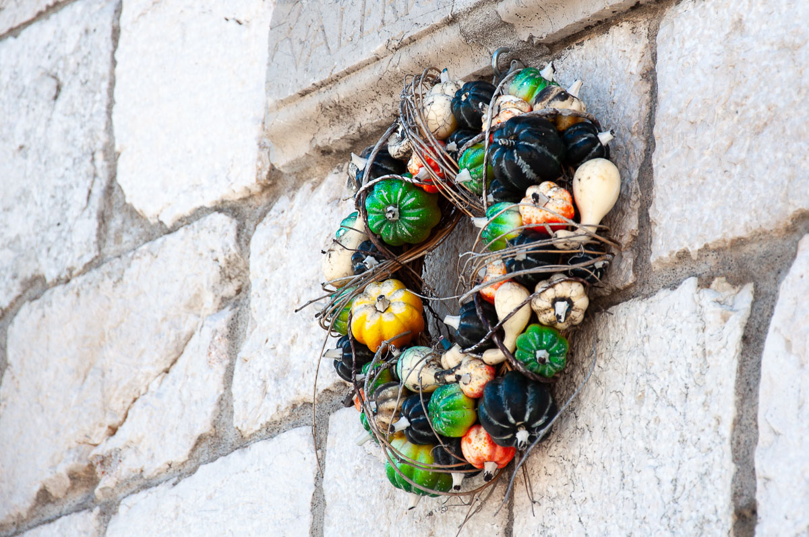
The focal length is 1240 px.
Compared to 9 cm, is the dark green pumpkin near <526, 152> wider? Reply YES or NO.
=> NO
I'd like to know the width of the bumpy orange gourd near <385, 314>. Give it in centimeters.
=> 7.0 cm
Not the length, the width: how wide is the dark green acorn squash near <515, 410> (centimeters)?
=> 6.4 cm
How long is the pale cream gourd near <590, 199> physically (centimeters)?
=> 8.3 cm
